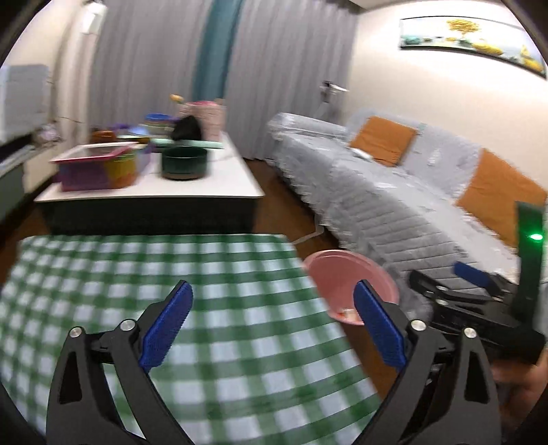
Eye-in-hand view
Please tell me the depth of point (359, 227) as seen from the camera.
2.9 feet.
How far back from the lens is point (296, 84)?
6.5 feet.
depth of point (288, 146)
5.2 feet.
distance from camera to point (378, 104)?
5.3 feet.
